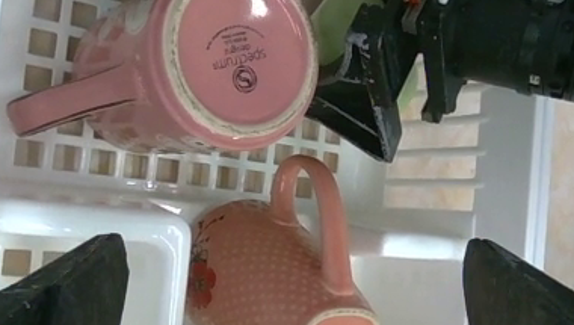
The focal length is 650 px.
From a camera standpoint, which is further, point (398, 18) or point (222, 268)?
point (222, 268)

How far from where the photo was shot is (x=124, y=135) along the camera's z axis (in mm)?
332

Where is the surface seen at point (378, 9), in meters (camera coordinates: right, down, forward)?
(0.040, -0.067, 0.290)

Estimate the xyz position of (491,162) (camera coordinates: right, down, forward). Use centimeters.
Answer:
(12.2, 0.0, 38.9)

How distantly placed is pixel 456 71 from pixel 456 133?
3.77 inches

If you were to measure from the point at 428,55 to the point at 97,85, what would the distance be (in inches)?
6.06

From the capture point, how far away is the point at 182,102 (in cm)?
26.9

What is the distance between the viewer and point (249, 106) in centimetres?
28.9

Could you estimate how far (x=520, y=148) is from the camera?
37.5 cm

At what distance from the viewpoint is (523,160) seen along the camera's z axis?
1.222 ft

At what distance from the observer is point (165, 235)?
289 millimetres

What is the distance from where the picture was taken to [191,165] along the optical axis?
39.9 centimetres

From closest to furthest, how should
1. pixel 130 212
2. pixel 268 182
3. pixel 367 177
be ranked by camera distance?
1. pixel 130 212
2. pixel 268 182
3. pixel 367 177

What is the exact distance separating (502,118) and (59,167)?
0.256 meters

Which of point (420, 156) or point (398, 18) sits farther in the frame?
point (420, 156)

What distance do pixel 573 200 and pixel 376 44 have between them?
0.433 metres

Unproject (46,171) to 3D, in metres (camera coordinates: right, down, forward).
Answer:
(-0.130, 0.005, 0.352)

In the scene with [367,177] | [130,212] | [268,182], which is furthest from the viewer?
[367,177]

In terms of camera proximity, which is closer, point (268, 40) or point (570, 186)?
point (268, 40)

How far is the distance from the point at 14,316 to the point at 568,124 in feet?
2.045

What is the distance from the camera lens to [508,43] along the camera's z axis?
300 millimetres

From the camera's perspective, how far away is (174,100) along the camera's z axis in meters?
0.269

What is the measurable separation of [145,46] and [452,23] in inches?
5.62
